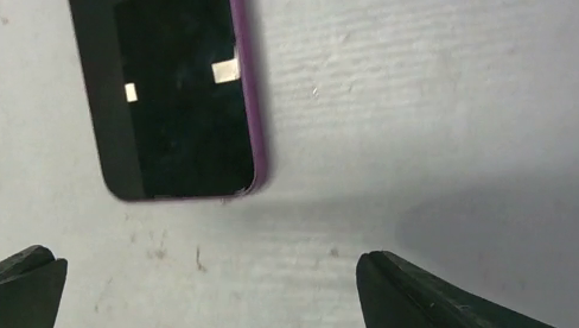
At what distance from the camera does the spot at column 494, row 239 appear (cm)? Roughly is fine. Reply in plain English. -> Looking through the camera, the spot at column 494, row 239 is about 16 cm away.
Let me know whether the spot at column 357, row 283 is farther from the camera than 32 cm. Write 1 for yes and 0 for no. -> 0
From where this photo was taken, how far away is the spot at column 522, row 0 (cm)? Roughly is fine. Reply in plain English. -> Relative to the camera, the spot at column 522, row 0 sits at a depth of 14 cm.
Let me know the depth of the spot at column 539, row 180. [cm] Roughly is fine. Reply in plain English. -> In camera coordinates, the spot at column 539, row 180 has a depth of 15 cm.
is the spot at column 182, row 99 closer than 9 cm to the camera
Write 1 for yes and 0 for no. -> 0
